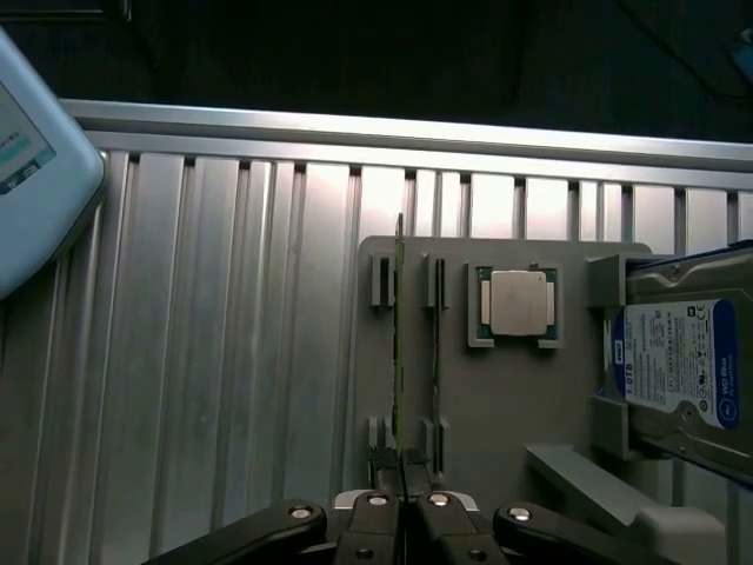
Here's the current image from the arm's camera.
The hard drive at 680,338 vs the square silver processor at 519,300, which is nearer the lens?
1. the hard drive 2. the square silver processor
1
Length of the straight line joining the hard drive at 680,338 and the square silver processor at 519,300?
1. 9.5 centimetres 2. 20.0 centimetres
1
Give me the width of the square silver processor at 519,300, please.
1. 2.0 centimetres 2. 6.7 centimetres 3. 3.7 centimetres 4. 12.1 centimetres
3
